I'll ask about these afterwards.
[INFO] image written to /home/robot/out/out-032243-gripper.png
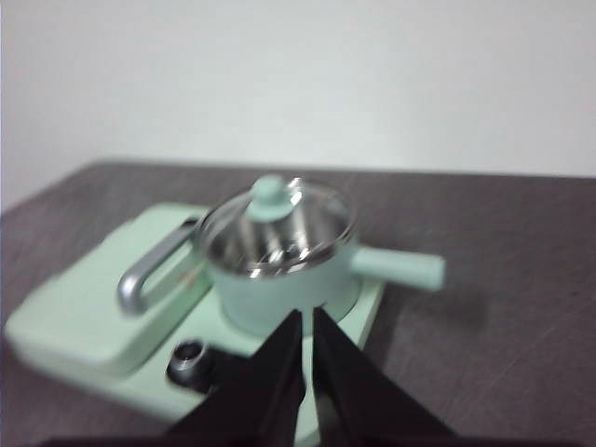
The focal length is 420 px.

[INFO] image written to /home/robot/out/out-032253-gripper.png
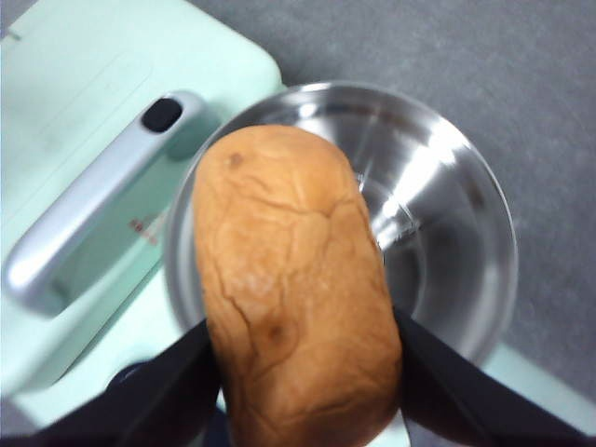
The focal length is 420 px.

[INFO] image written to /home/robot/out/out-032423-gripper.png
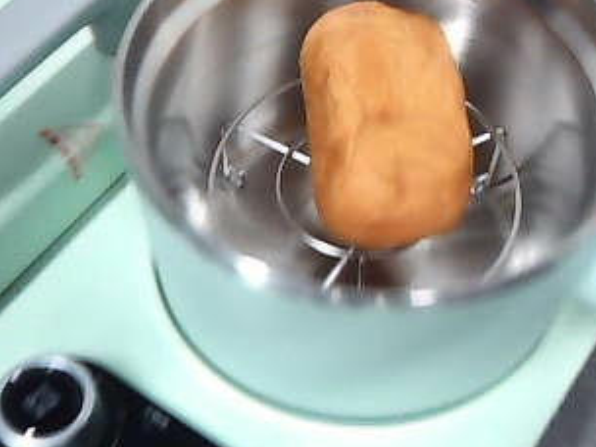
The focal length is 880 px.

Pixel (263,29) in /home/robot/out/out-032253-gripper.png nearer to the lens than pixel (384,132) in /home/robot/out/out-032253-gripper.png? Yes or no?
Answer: no
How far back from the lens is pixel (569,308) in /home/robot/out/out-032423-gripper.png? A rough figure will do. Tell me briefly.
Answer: Maybe 32 centimetres.
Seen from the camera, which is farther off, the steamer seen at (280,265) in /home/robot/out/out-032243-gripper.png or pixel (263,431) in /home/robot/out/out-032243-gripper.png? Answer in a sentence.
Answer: The steamer seen at (280,265) in /home/robot/out/out-032243-gripper.png is more distant.
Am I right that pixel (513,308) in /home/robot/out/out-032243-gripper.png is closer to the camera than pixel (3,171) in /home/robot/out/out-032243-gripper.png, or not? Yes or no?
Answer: yes
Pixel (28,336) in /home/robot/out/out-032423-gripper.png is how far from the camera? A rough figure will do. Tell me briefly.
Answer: About 31 centimetres from the camera.
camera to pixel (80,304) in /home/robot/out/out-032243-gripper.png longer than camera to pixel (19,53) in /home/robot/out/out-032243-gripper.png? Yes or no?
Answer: no
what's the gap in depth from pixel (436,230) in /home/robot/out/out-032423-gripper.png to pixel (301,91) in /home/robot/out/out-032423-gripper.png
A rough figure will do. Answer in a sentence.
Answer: My estimate is 6 centimetres.
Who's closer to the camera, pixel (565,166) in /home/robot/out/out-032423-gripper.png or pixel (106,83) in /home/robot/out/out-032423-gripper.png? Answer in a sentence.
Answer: Pixel (565,166) in /home/robot/out/out-032423-gripper.png is in front.
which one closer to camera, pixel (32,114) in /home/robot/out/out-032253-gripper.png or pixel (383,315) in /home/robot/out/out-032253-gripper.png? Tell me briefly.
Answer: Closer: pixel (383,315) in /home/robot/out/out-032253-gripper.png
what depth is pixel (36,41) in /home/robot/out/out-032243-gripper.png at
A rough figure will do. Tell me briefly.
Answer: About 94 centimetres from the camera.
